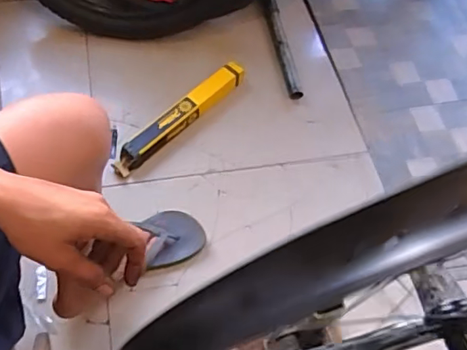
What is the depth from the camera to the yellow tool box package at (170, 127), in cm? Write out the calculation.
Opposite edges: (113, 169), (242, 67)
True size parallel to the image plane ≈ 37.4 cm
Apparent size = √((242 − 113)² + (169 − 67)²) = 164 px
Focal length ≈ 520 px
Distance from the camera = focal length × true size ÷ apparent size = 520 × 37.4 ÷ 164 = 118.6 cm
